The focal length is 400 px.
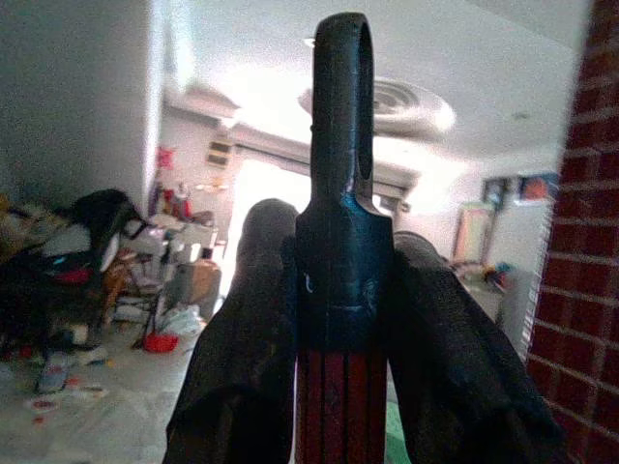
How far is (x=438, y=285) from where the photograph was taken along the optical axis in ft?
0.24

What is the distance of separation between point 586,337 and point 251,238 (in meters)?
0.58

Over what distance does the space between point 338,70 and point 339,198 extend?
2.5 cm

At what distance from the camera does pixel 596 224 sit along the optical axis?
0.49 m

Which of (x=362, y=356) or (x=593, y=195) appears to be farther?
(x=593, y=195)

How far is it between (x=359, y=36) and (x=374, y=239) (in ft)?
0.13

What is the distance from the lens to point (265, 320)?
0.06m

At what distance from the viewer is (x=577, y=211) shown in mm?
509

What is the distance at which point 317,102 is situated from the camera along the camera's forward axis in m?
0.08

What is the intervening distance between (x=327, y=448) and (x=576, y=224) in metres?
0.55

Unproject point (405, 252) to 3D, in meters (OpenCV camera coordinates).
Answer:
(0.019, 0.004, 0.082)

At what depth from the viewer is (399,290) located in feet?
0.25

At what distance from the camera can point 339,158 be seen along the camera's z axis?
78mm

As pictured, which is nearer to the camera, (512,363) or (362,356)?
(512,363)

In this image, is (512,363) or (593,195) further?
(593,195)

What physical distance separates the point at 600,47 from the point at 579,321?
0.36 metres

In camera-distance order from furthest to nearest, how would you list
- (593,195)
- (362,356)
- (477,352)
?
(593,195) → (362,356) → (477,352)

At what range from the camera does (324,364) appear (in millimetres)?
81

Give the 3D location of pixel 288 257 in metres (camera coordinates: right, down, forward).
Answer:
(-0.005, 0.005, 0.078)

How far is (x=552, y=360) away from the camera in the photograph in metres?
0.56

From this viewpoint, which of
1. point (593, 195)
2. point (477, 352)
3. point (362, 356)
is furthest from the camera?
point (593, 195)

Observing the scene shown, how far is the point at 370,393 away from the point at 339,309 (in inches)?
0.81

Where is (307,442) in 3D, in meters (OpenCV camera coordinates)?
(-0.001, 0.047, 0.087)
